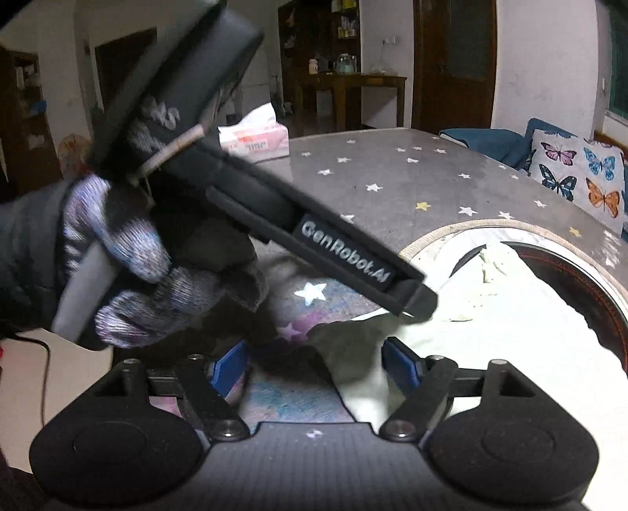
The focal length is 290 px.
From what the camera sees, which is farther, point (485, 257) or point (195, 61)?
point (485, 257)

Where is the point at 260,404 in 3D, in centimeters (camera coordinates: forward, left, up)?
(16.2, 3.2, -8.0)

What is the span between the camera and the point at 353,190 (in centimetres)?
37.8

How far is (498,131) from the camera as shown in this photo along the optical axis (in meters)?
1.30

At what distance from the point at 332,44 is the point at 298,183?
366.6 centimetres

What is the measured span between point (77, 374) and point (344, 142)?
592mm

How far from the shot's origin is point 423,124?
7.555 feet

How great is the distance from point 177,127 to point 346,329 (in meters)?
0.14

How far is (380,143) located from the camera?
1.844 ft

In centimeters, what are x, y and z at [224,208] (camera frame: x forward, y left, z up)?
(9.5, 3.0, 2.2)

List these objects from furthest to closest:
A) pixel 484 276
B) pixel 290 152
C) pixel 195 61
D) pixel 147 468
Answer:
pixel 290 152
pixel 484 276
pixel 195 61
pixel 147 468

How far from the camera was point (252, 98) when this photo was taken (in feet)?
12.82

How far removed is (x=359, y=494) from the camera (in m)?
0.04

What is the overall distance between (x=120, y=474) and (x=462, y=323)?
0.20 meters

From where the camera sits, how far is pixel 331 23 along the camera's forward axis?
266.6cm

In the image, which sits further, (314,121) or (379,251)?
(314,121)

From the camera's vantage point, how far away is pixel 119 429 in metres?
0.05

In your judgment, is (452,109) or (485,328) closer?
(485,328)

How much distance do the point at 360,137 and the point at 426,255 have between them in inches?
17.27

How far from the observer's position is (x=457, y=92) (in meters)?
1.83

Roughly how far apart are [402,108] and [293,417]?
2912mm

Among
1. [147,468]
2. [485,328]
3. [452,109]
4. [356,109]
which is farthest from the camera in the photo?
[356,109]

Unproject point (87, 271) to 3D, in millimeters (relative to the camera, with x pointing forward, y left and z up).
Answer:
(119, 118, 0)
